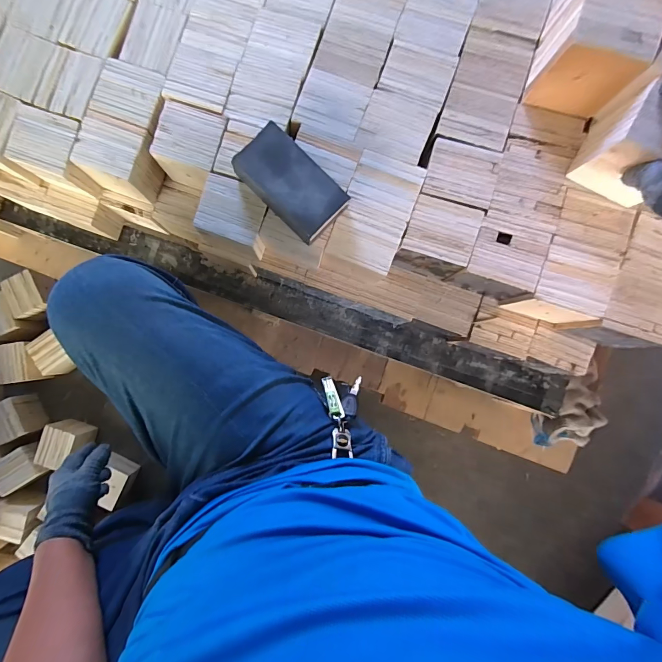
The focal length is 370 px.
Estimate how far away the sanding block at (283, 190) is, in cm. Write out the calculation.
Edge pixels: (249, 142), (330, 222)
Physical span ≈ 14.9 cm
Span in the image = √((330 − 249)² + (222 − 142)²) = 114 px
Distance = focal length × physical span ÷ span in the image = 370 × 14.9 ÷ 114 = 48.4 cm
